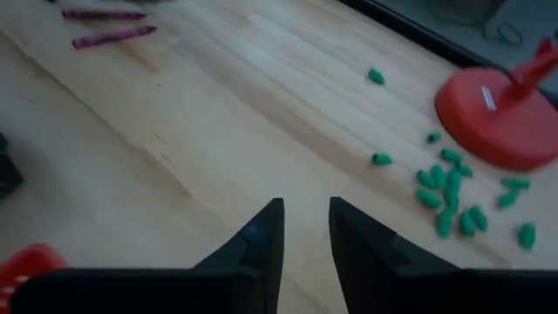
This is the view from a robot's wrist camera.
### You're trying to reach the red basket at pixel (37, 260). Move left or right?
a: left b: right
a

### Is the purple-magenta crayon at pixel (85, 42) sitting left or right of the fingertips?
a: right b: left
b

### Question for the scene: gripper goes 300mm ahead in its facing direction — is the purple-magenta crayon at pixel (85, 42) still beyond it?
a: No b: Yes
a

### Depth estimate for the red basket at pixel (37, 260), please.
a: 154mm b: 75mm c: 107mm d: 220mm
a

### In the wrist-mounted camera's frame, is an up or a down shift needed to point at the purple-magenta crayon at pixel (85, 42)?
a: up b: down
a

